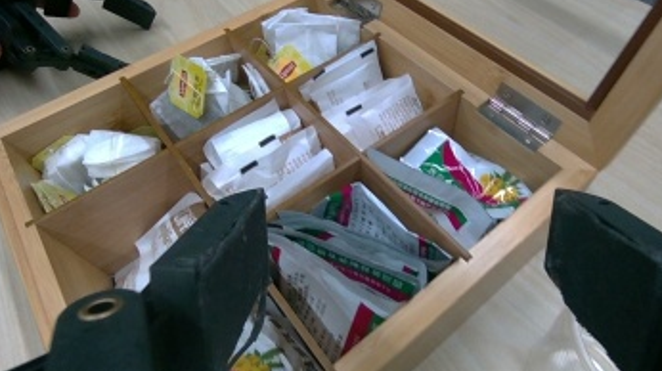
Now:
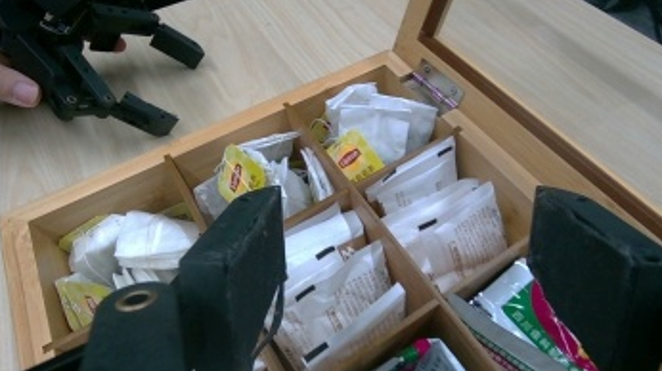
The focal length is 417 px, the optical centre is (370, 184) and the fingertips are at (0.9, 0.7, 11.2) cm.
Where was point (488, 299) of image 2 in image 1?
[408, 162]
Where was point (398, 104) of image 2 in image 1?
[327, 20]
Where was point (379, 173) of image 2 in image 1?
[310, 73]
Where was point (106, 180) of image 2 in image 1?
[67, 101]
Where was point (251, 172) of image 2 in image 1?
[195, 74]
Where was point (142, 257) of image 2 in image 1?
[108, 163]
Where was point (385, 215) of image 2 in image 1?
[320, 112]
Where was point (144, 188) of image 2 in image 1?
[104, 109]
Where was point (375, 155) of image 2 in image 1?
[309, 65]
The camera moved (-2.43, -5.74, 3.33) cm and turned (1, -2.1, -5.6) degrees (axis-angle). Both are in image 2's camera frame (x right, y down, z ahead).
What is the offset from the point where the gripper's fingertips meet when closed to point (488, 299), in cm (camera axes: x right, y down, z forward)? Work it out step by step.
Same point in image 1: (408, 162)
Lens distortion: small
Corrected for the turn = (408, 162) rotated by (-1, 2.1, 5.6) degrees = (425, 174)
Disparity in y = 174 - 299 = -125 px
Pixels from centre = 174 - 184 = -10 px
Depth = (focal length · move down - pixels from centre · move ahead) / disparity = (417 · (-5.74) - (-10) · 3.33) / (-125) = (-2393.58 - (-33.3)) / (-125) = -2360.28 / (-125) = 18.9 cm
Right of the camera = (x - centre x) · depth / focal length = (488 - 370) · 18.9 / 417 = 5.3 cm
Down from the camera = (y - centre y) · depth / focal length = (299 - 184) · 18.9 / 417 = 5.2 cm
From the fingertips = (right, down, depth) - fingertips = (5.3, 5.2, 18.9) - (0.9, 0.7, 11.2) = (4.4, 4.5, 7.7) cm
Between the fingers? no
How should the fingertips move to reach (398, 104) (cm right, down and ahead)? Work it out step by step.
Same point in image 1: (327, 20)
Lens distortion: small
Corrected for the turn = (327, 20) rotated by (-1, 2.1, 5.6) degrees = (358, 26)
Disparity in y = 26 - 104 = -78 px
Pixels from centre = 26 - 184 = -158 px
Depth = (focal length · move down - pixels from centre · move ahead) / disparity = (417 · (-5.74) - (-158) · 3.33) / (-78) = (-2393.58 - (-526.14)) / (-78) = -1867.44 / (-78) = 23.9 cm
Right of the camera = (x - centre x) · depth / focal length = (398 - 370) · 23.9 / 417 = 1.6 cm
Down from the camera = (y - centre y) · depth / focal length = (104 - 184) · 23.9 / 417 = -4.6 cm
From the fingertips = (right, down, depth) - fingertips = (1.6, -4.6, 23.9) - (0.9, 0.7, 11.2) = (0.7, -5.3, 12.7) cm
Between the fingers? no
